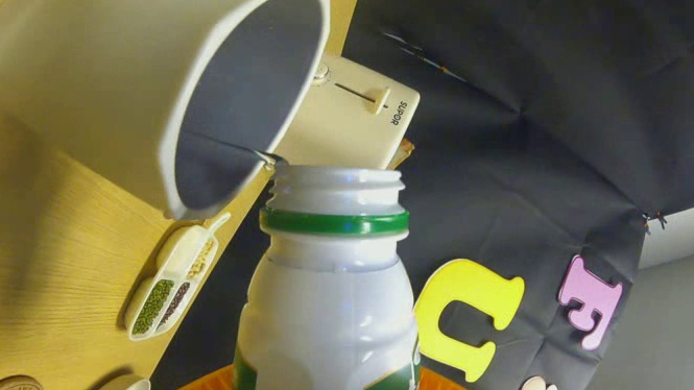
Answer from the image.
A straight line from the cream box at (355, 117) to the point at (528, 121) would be 83.0 centimetres long.
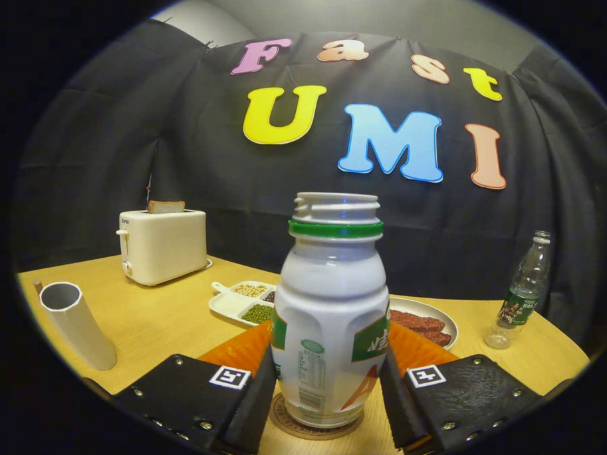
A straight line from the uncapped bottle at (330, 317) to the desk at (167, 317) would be 32.9 centimetres long.
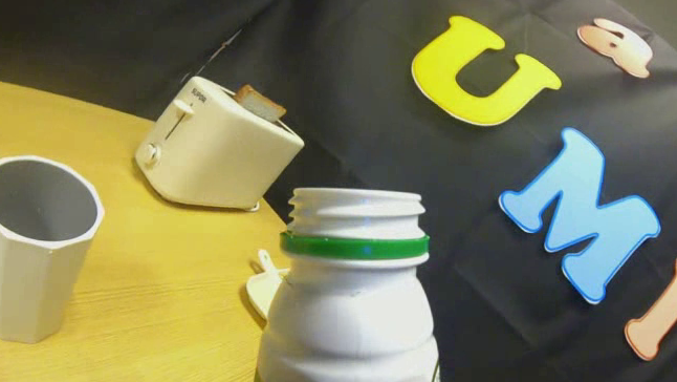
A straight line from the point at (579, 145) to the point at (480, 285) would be 41.3 centimetres long.
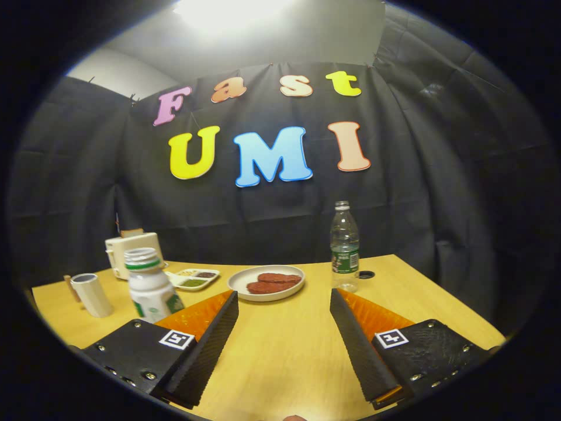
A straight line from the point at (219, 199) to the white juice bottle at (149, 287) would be 73.8 centimetres long.
